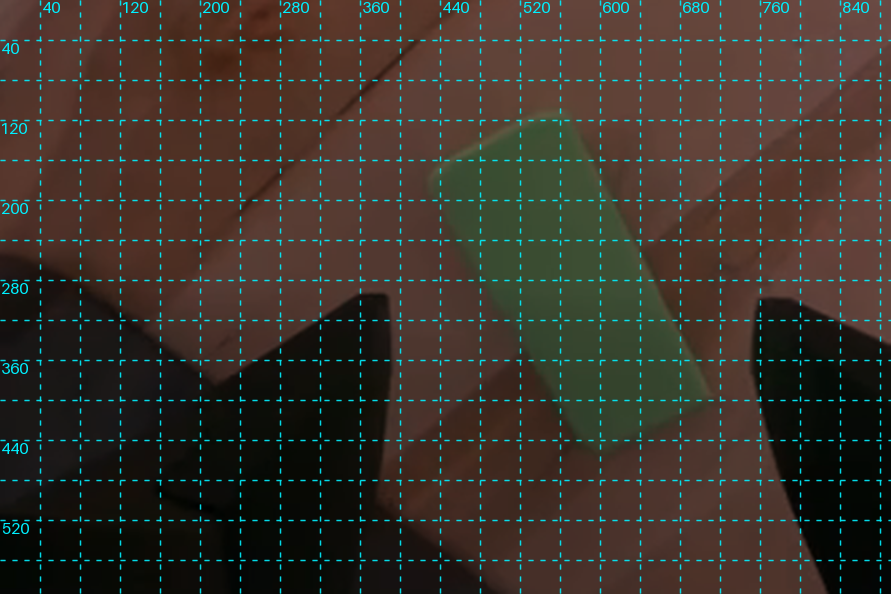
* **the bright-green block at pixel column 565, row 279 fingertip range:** 0.022 metres.
